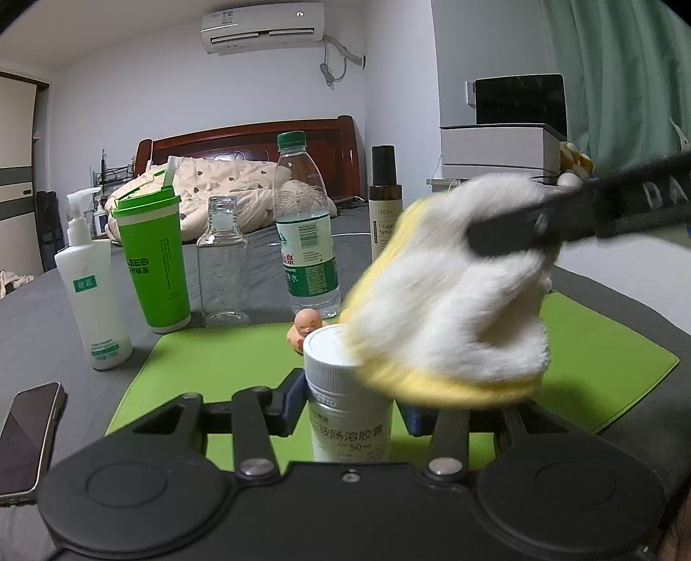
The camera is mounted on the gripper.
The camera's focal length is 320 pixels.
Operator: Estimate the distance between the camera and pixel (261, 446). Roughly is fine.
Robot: Seen from the camera, pixel (261, 446) lies at a depth of 7 cm.
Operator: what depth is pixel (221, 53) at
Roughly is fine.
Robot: The estimated depth of pixel (221, 53) from the camera is 157 cm.
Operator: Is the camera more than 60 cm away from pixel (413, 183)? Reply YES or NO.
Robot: YES.
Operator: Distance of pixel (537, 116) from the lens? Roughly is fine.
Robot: Judging by eye, pixel (537, 116) is 68 cm from the camera.
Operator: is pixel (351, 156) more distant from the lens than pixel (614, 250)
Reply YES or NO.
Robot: YES.
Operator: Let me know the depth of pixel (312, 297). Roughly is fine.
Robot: Measured from the camera, pixel (312, 297) is 37 cm away.
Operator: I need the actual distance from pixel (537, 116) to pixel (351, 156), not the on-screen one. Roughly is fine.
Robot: The Euclidean distance from pixel (537, 116) to pixel (351, 156) measures 136 cm.
